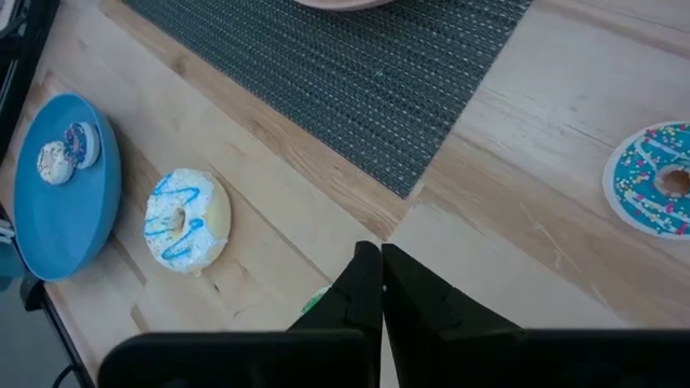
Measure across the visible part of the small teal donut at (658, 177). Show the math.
True size ≈ 4.4 cm
Edge pixels: (645, 127), (645, 232)
Size in the image = 232 - 127 = 105 px
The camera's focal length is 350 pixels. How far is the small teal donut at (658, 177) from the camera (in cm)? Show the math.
Distance from the camera = focal length * true size / size in the image = 350 * 4.4 / 105 = 14.7 cm
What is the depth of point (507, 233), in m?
0.185
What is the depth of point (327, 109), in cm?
24.5
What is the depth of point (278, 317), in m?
0.253
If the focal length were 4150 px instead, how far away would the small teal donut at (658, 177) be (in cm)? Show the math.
Distance from the camera = focal length * true size / size in the image = 4150 * 4.4 / 105 = 173.9 cm
